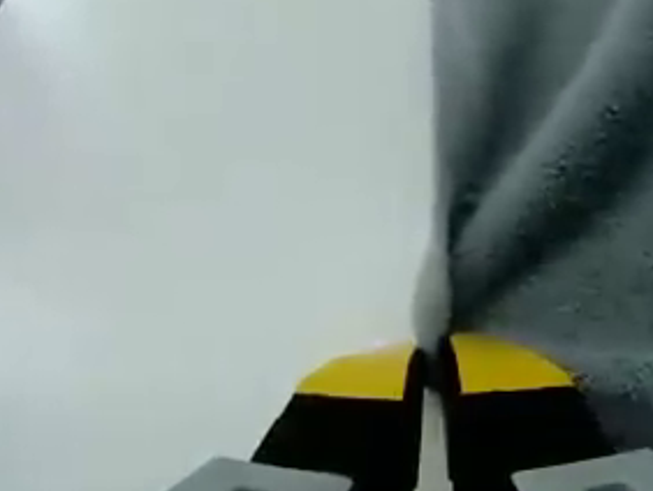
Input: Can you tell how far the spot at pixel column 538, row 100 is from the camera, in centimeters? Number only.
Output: 13.8
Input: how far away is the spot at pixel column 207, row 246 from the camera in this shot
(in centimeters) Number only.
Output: 17.7
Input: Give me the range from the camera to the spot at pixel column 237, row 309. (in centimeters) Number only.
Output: 16.0
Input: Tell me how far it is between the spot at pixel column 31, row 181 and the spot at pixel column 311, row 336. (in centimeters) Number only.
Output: 21.7
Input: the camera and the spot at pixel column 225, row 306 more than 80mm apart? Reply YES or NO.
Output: YES
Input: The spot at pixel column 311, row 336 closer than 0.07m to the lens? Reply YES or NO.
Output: NO
